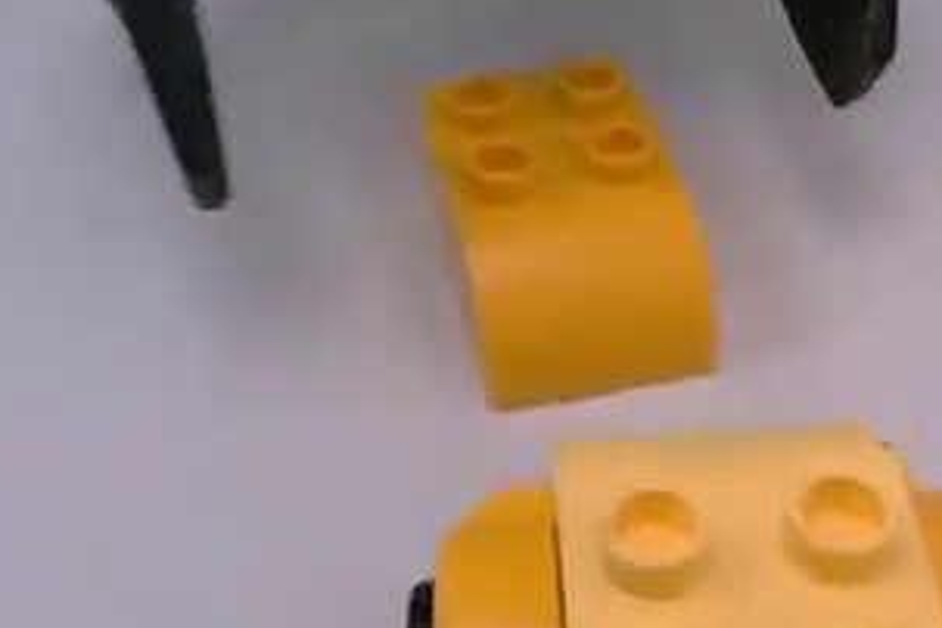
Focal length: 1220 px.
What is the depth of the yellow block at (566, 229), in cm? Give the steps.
True span: about 3.2 cm
Endpoints: (460, 255), (687, 201)
Apparent span = sqrt((687 - 460)^2 + (255 - 201)^2) = 233 px
Depth = focal length * true span / apparent span = 1220 * 3.2 / 233 = 16.8 cm
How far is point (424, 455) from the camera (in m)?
0.162
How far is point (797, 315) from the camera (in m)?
0.179
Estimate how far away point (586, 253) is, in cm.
16.3
